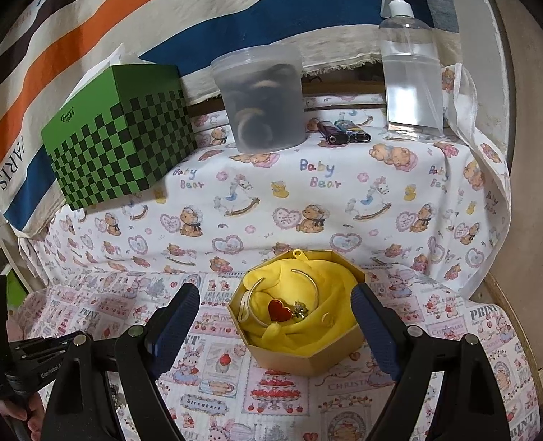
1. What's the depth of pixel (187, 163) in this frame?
About 233 mm
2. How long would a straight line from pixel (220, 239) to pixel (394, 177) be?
About 193 mm
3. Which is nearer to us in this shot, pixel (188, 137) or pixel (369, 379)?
Pixel (369, 379)
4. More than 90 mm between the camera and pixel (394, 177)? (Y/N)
Y
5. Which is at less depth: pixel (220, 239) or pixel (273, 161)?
Pixel (273, 161)
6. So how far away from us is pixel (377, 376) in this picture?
About 130 mm
